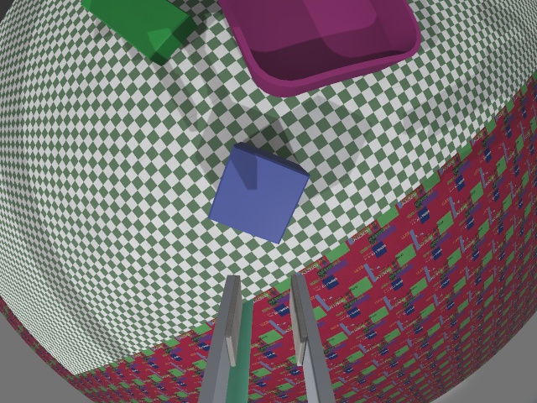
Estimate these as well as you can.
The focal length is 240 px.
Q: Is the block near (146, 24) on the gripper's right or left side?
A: left
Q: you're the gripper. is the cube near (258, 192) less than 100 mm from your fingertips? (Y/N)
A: Y.
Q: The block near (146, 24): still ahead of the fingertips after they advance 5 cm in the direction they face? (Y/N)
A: Y.
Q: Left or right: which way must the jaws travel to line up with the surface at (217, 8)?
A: left
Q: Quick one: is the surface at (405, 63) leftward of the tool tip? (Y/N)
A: N.
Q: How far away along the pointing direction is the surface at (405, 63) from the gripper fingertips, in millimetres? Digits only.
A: 105
